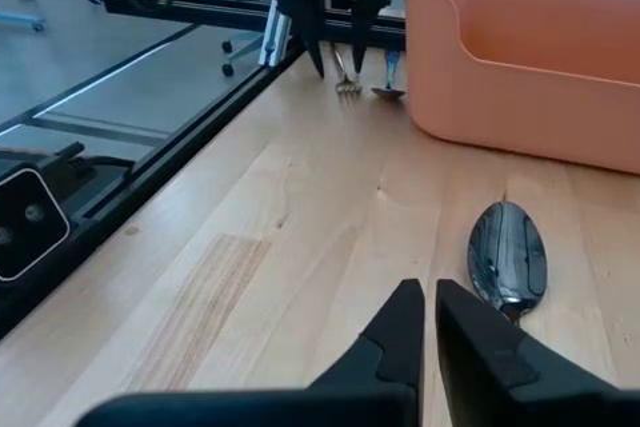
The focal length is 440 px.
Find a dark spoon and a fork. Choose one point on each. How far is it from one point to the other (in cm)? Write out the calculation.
Dark spoon: pixel (508, 262), depth ≈ 23.4 cm
Fork: pixel (348, 87), depth ≈ 43.5 cm
Gap in the image plane ≈ 18.9 cm
Depth gap = 43.5 − 23.4 = 20.1 cm
Total distance = √(gap in the image plane² + depth gap²) = √(18.9² + 20.1²) = 27.6 cm
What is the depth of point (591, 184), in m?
0.33
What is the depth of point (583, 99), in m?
0.30
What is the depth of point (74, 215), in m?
0.25
